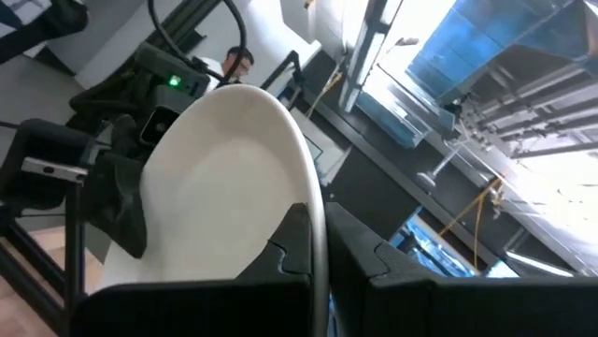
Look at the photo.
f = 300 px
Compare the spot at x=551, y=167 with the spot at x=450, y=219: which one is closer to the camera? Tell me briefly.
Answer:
The spot at x=551, y=167 is closest.
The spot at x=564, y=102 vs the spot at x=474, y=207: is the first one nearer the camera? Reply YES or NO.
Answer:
YES.
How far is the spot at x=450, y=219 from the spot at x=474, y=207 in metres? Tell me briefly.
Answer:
It's about 0.37 m.
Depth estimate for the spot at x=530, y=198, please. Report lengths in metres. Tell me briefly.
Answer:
Its depth is about 3.70 m.
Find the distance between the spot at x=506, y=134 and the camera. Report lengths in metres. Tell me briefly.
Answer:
Around 3.04 m.
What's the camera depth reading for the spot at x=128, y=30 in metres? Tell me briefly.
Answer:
I'd estimate 4.09 m.
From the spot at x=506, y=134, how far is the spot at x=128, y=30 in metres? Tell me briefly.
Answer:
4.77 m
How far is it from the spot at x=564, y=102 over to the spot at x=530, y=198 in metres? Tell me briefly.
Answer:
approx 1.81 m
